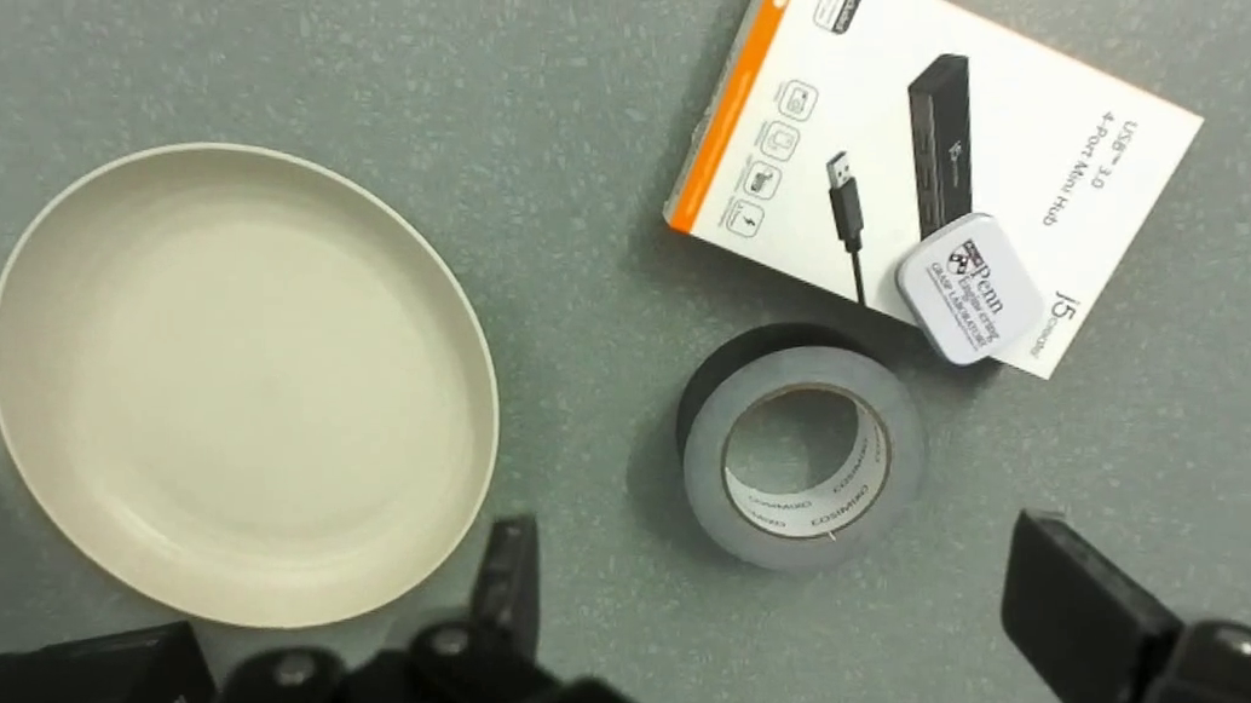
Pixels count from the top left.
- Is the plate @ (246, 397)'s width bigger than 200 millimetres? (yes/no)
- Yes.
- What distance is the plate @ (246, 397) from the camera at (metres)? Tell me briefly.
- From where the picture was taken, the plate @ (246, 397) is about 0.467 metres away.
